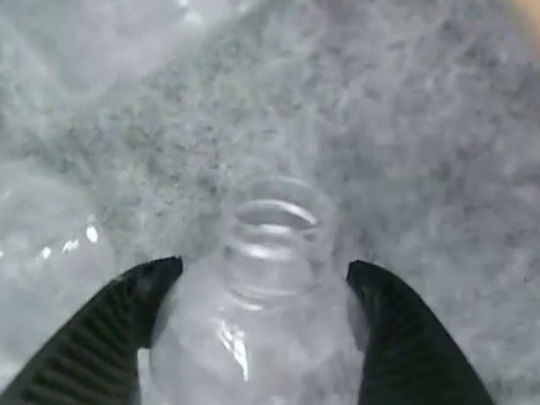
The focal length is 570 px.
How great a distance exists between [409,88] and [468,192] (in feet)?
0.091

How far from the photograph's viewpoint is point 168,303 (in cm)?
11.9

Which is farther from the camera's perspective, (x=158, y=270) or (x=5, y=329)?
(x=5, y=329)

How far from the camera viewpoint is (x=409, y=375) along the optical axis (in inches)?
3.82

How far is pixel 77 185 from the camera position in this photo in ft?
0.424

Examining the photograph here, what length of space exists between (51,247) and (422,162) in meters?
0.088

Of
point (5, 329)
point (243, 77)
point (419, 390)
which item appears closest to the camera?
point (419, 390)

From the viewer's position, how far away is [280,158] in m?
0.122

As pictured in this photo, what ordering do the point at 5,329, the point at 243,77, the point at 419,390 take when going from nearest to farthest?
the point at 419,390 < the point at 243,77 < the point at 5,329

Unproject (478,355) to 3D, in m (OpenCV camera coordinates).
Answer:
(0.053, 0.039, 0.148)

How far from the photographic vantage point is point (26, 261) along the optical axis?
14.0 centimetres

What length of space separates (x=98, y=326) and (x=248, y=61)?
5.8 centimetres

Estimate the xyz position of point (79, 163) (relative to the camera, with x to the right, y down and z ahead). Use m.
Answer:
(-0.042, -0.009, 0.127)

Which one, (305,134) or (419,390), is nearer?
(419,390)

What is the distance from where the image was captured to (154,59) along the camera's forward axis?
113mm

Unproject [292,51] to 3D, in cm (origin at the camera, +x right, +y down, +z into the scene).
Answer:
(0.4, -2.9, 11.0)

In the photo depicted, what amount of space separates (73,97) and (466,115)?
8.0cm

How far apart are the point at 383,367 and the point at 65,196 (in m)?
0.079

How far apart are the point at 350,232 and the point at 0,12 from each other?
0.086 meters

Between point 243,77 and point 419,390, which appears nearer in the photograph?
point 419,390

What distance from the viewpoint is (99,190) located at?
0.426 feet

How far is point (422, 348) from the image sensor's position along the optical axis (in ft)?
0.337

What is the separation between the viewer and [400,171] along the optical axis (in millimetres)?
122
